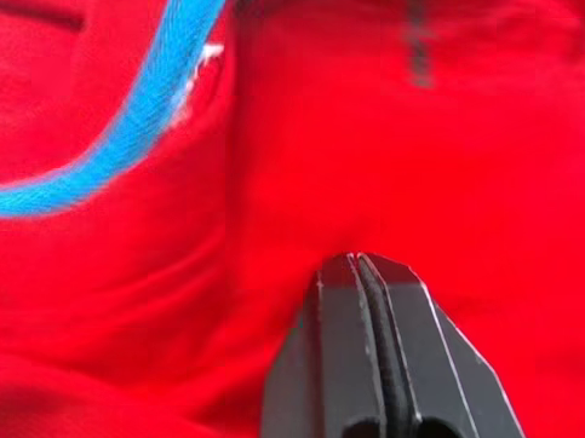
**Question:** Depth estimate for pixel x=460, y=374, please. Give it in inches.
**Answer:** 2.4 in

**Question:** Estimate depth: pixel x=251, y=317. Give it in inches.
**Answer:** 3.4 in

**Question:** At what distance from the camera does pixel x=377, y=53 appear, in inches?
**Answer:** 5.0 in

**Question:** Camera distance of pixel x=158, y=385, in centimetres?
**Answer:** 7.6 cm

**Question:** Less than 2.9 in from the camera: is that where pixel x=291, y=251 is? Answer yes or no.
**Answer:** no

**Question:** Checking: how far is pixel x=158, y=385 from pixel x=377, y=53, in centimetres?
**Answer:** 9.7 cm

